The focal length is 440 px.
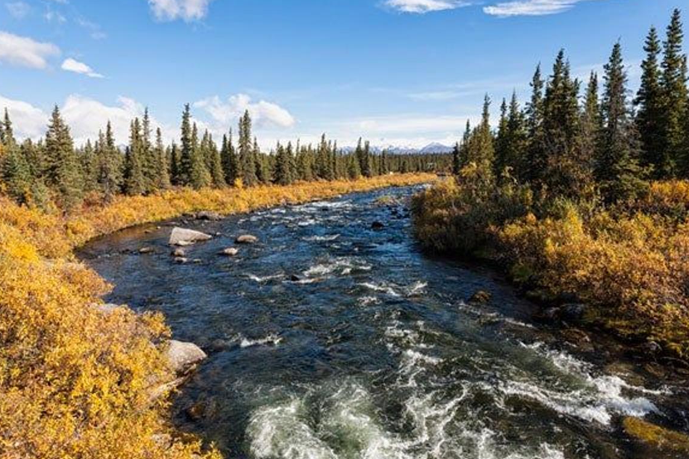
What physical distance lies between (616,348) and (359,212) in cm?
4562

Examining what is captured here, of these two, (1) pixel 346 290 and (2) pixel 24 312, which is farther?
(1) pixel 346 290

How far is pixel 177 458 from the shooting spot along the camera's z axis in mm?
9245

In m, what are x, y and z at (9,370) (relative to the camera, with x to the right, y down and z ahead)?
(-8.20, 3.44, 10.75)

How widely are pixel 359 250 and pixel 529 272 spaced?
13.9 m

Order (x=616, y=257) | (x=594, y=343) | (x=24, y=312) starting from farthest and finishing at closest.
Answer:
(x=616, y=257), (x=594, y=343), (x=24, y=312)

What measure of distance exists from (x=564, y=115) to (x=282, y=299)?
37.9 meters

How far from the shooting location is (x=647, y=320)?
62.5 feet

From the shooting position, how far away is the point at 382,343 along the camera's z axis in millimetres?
18620

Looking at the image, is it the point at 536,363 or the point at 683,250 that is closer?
the point at 536,363

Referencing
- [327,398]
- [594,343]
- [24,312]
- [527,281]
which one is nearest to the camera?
[24,312]

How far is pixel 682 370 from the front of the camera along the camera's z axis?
16.1 metres

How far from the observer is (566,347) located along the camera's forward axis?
59.4 ft

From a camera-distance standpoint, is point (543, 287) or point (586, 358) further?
point (543, 287)

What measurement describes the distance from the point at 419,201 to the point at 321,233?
1486 cm

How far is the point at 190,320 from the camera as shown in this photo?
21.7 metres

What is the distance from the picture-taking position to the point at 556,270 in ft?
81.4

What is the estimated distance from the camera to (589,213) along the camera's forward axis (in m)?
30.5

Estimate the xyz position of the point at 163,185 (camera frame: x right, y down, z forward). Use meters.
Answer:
(-31.06, -7.49, 75.21)

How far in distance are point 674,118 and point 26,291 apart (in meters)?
50.9

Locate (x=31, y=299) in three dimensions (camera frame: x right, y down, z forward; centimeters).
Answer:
(-915, 203, 1283)

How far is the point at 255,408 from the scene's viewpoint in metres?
14.0

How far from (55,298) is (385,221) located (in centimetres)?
4185
